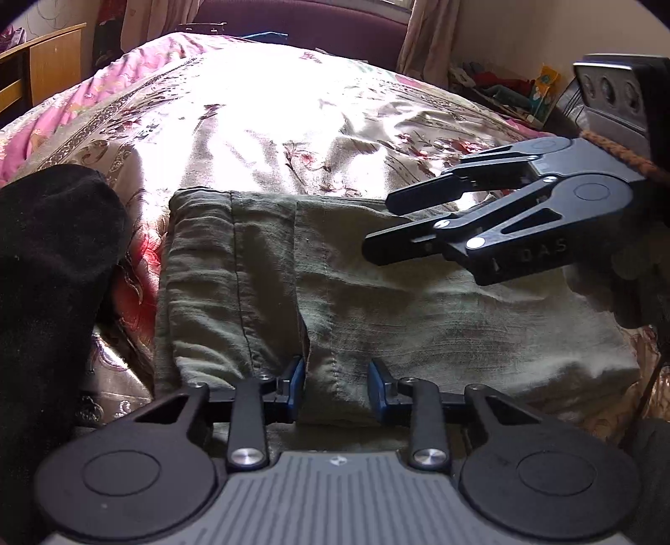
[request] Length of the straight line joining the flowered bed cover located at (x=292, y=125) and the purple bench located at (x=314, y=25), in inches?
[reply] About 73.2 inches.
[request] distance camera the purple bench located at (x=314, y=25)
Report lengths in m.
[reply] I'd estimate 1.447 meters.
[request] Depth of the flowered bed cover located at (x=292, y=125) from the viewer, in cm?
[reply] The flowered bed cover located at (x=292, y=125) sits about 32.8 centimeters away.
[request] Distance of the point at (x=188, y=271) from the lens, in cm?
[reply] 14.3 centimeters.
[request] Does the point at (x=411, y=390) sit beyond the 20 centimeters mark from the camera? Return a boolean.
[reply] False
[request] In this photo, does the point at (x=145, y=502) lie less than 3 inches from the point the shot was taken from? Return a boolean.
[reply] True
